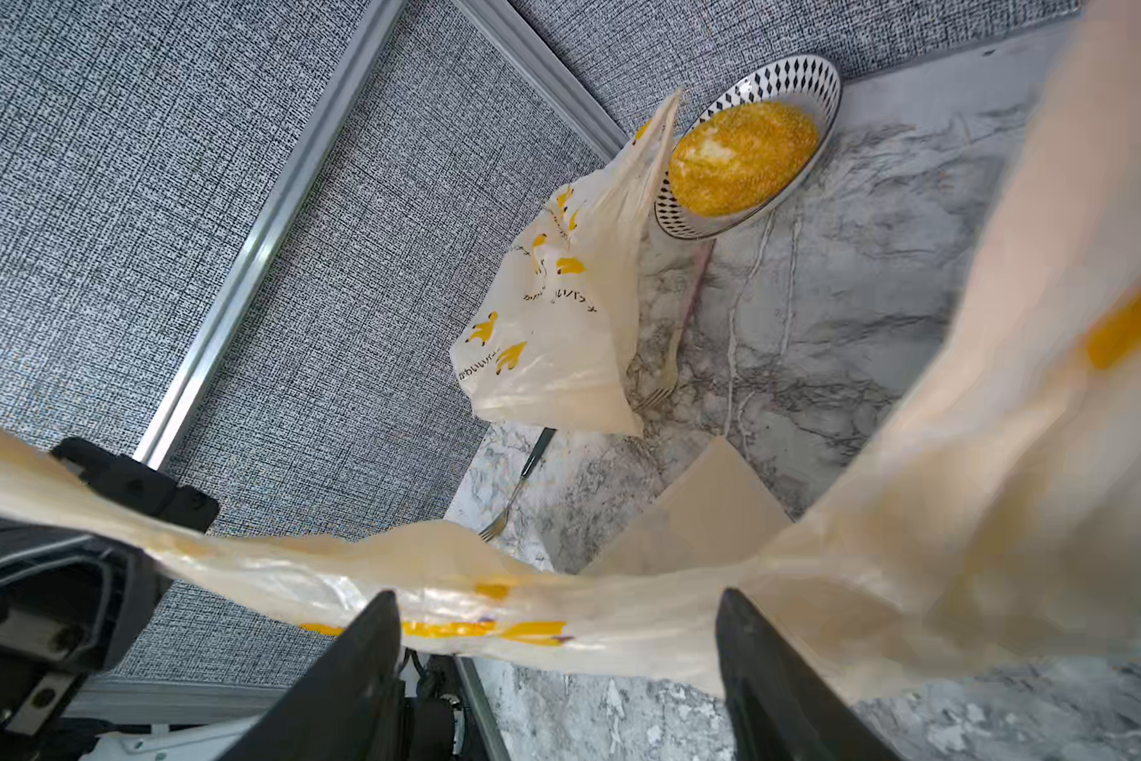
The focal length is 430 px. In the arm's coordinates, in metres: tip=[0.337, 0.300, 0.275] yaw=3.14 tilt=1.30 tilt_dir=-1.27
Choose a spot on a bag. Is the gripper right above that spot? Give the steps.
Bag: pixel (541, 354)
Spot straight below the gripper: (919, 712)
Offset right in the picture: about -0.174 m
Offset up in the picture: about 0.279 m
Picture right, in the arm's axes = (cos(yaw), sin(yaw)) = (cos(3.14), sin(3.14)) = (-1.000, 0.002)
Picture up, in the arm's axes = (-sin(yaw), cos(yaw)) = (-0.002, -1.000)
Move = offset right * picture right + offset up * picture up = -0.174 * (-1.000, 0.002) + 0.279 * (-0.002, -1.000) = (0.173, -0.279) m
Goal = tip + move = (0.337, 0.300) + (0.173, -0.279) = (0.510, 0.021) m
Length of the move = sqrt(0.173^2 + (-0.279)^2) = 0.328 m
Lined up (within 0.02 m)? 0.328 >= 0.02, so no
